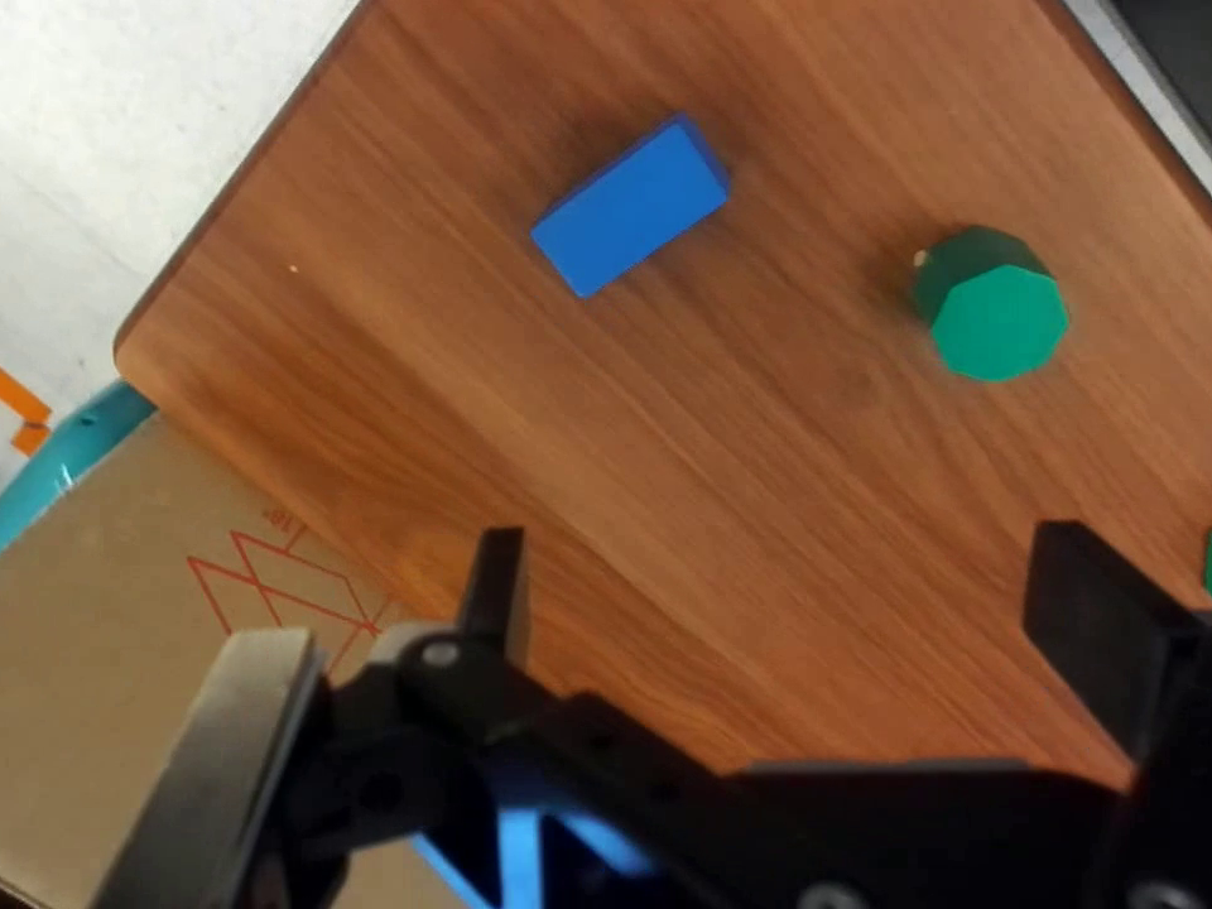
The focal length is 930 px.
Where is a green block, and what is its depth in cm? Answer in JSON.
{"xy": [986, 292], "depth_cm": 28.4}
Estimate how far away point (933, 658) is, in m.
0.41
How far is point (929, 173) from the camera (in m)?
0.31
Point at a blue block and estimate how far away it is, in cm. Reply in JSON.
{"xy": [655, 191], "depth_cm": 28.8}
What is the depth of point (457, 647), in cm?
11.4
